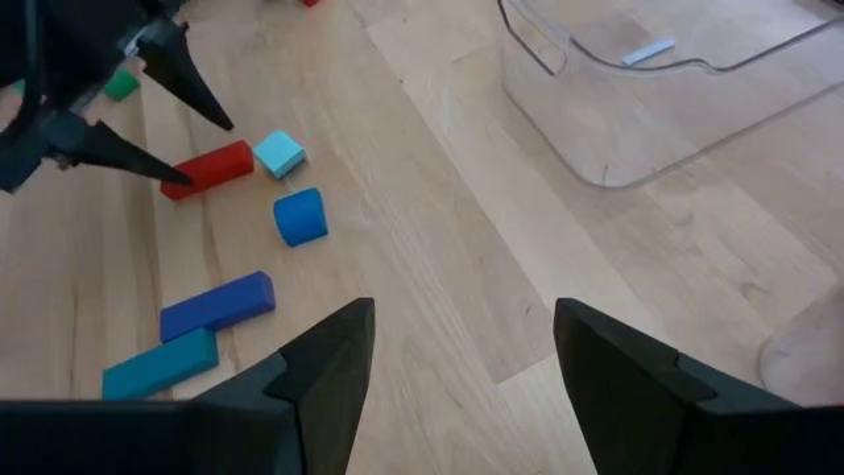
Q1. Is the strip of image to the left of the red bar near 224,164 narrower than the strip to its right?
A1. yes

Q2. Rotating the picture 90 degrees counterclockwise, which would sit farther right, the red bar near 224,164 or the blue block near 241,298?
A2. the blue block

